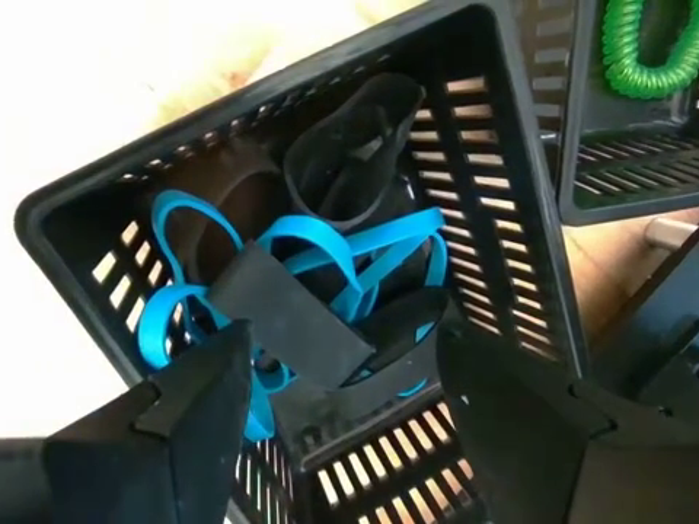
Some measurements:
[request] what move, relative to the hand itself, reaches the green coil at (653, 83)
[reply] Right by 11.2 cm, up by 5.6 cm, forward by 8.2 cm.
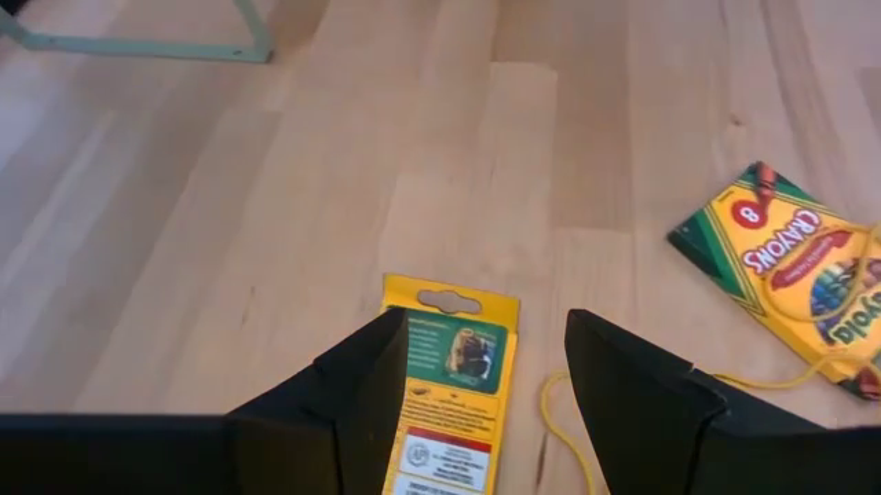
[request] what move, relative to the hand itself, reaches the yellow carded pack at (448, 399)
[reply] Left by 0.9 cm, down by 8.0 cm, forward by 7.5 cm.
